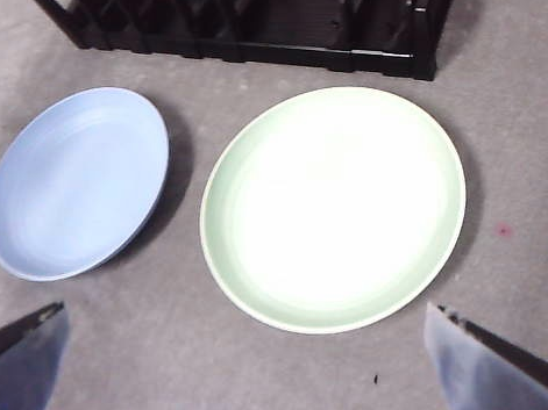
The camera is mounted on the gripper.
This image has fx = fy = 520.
What's the range from the camera to the green plate at (334, 206)?

414 millimeters

What's the camera's distance to the spot at (125, 155)?

503 millimeters

What is the distance between the camera and the spot at (104, 116)?

527 millimeters

What is the distance between the camera and the spot at (56, 252)?

479 millimeters

whether the spot at (34, 150) is farther from the viewer than the spot at (146, 351)

yes

Could you estimate how far the spot at (446, 78) is from the camera?

431 millimeters

What distance is the spot at (371, 268) from the camera at?

384 millimeters

Tell me how far it is between the spot at (34, 150) and the green plate at (334, 206).

318 millimeters

